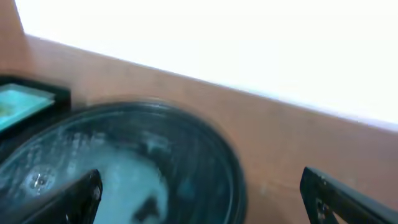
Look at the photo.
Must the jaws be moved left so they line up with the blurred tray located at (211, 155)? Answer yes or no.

no

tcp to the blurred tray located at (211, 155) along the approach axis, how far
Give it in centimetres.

approx. 20.3 centimetres

